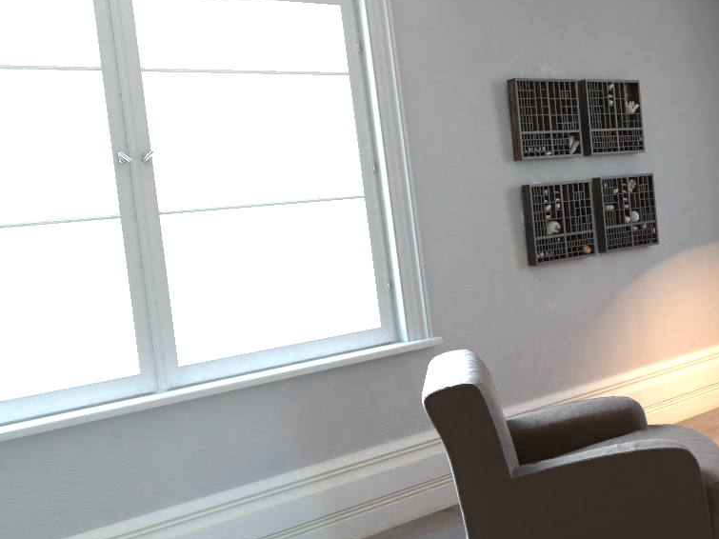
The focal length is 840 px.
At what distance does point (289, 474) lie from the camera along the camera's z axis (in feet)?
11.4

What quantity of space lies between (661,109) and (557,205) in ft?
3.92

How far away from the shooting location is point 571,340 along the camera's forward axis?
4470mm

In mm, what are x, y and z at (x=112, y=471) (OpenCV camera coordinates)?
(-890, 730, 3083)

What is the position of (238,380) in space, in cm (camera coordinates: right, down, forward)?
(-47, 43, 331)

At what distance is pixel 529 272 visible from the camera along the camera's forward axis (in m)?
4.32

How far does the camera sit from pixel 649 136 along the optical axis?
4.94 metres

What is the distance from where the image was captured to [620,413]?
3.05 meters

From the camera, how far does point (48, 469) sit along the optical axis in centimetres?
296

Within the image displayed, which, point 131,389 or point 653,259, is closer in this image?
point 131,389

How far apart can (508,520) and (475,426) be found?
0.29 meters

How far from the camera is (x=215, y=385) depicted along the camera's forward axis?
3.26 m

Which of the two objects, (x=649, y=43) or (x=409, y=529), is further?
(x=649, y=43)

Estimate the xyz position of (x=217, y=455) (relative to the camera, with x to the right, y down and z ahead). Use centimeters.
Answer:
(-55, 72, 331)

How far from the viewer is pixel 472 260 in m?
4.11

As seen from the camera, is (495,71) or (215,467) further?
(495,71)

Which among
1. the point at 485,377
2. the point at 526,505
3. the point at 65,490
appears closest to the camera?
the point at 526,505

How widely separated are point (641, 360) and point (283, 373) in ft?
7.70

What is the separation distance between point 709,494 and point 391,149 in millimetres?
2042

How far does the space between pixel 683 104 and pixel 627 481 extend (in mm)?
3398

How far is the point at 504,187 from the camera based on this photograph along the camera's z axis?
14.0ft

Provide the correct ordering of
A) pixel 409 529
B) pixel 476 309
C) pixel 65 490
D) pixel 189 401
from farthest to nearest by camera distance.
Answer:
pixel 476 309, pixel 409 529, pixel 189 401, pixel 65 490

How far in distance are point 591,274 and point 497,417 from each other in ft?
7.48
